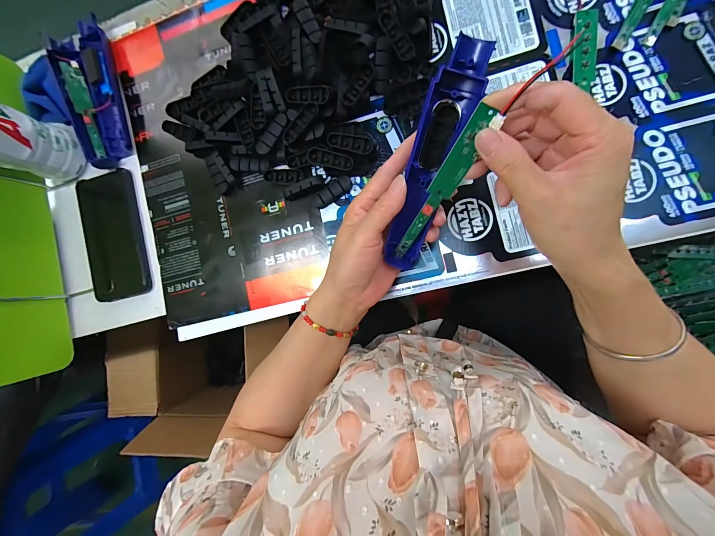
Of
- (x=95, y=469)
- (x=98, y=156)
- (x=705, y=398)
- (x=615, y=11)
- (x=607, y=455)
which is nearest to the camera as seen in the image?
(x=607, y=455)

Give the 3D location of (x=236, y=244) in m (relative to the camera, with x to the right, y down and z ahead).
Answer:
(-0.143, -0.028, 0.368)

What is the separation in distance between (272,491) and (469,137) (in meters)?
0.265

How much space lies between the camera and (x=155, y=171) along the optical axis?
39.6cm

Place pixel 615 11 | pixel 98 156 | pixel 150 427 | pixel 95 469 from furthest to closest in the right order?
pixel 95 469 > pixel 150 427 > pixel 98 156 > pixel 615 11

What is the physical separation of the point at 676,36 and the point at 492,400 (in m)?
0.378

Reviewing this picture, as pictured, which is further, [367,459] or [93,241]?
[93,241]

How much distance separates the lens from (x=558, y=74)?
0.307 m

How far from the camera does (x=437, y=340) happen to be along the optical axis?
32.4 centimetres

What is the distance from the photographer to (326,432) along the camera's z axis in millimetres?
210

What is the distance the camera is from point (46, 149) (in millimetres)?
360

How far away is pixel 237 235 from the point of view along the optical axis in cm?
36.8

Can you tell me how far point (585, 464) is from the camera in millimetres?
172

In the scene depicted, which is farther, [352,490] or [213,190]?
[213,190]

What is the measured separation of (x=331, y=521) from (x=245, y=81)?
0.388 m

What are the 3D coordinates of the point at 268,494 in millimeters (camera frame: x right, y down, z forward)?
(-57, 146, 200)

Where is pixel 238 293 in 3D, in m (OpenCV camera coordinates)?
(-0.139, 0.030, 0.363)

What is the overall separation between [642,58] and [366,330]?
1.528ft

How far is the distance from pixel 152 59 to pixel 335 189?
0.302m

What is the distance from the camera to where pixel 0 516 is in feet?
2.384

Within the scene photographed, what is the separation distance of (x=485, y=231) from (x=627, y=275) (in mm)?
126

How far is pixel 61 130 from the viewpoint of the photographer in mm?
385

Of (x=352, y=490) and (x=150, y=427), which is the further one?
(x=150, y=427)
